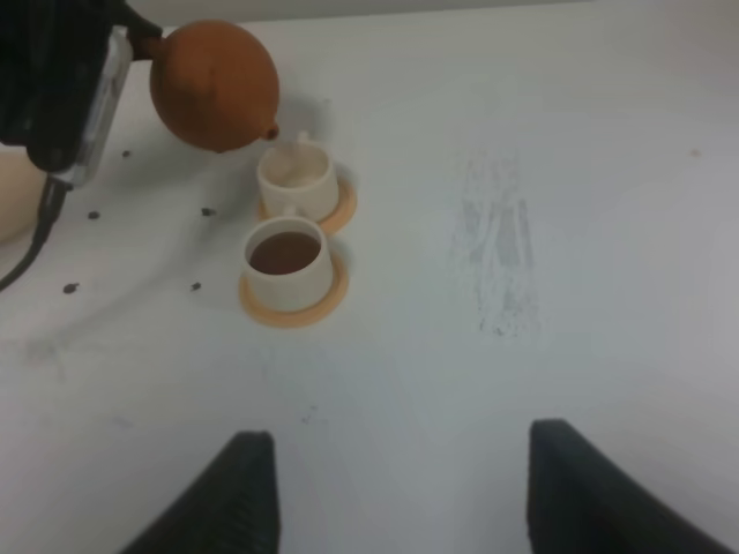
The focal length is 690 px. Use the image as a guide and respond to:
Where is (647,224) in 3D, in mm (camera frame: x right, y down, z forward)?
(191, -39, 477)

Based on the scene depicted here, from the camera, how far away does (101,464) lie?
398 millimetres

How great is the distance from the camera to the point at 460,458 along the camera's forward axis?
1.242ft

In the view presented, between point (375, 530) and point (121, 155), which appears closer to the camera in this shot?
point (375, 530)

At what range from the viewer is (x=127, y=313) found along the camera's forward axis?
1.539ft

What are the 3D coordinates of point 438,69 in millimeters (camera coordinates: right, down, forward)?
(63, -188, 620)

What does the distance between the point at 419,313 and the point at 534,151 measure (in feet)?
0.58

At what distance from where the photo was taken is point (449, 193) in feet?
1.69

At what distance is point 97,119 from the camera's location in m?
0.32

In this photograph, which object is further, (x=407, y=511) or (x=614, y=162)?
(x=614, y=162)

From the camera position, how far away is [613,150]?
0.53 metres

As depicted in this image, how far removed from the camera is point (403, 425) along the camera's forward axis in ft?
1.29

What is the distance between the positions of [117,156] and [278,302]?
0.784 feet

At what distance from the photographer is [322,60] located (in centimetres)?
64.7

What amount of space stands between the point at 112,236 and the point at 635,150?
396 mm

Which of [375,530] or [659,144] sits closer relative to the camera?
[375,530]

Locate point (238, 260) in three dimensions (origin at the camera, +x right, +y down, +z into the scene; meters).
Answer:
(-0.091, -0.015, 0.492)

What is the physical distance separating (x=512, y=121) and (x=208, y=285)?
0.28m

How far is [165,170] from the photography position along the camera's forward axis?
564 mm

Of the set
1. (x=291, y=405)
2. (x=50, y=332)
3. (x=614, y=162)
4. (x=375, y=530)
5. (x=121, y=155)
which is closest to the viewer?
(x=375, y=530)

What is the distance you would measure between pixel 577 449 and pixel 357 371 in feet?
1.05

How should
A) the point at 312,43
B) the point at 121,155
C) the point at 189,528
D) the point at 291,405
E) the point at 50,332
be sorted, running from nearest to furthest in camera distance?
the point at 189,528 < the point at 291,405 < the point at 50,332 < the point at 121,155 < the point at 312,43

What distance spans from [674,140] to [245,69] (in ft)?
1.09
